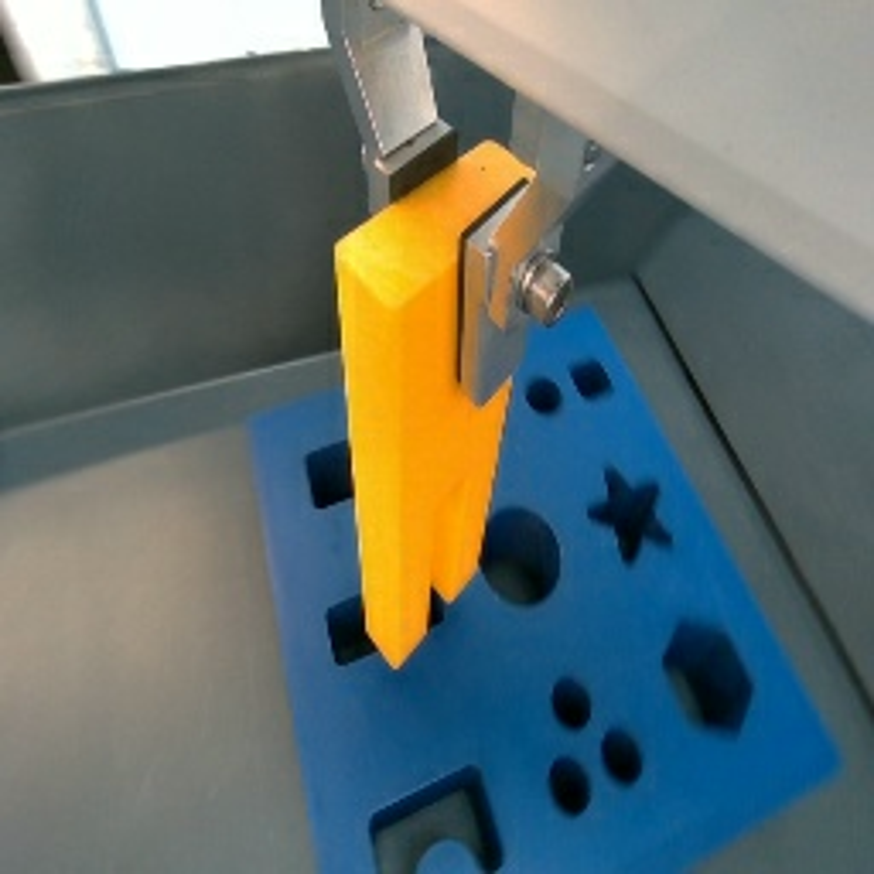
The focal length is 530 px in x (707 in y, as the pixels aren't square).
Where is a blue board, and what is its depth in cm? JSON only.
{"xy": [612, 694], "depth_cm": 24.6}
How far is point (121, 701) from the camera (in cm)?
28.2
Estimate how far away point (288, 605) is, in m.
0.26
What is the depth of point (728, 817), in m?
0.23
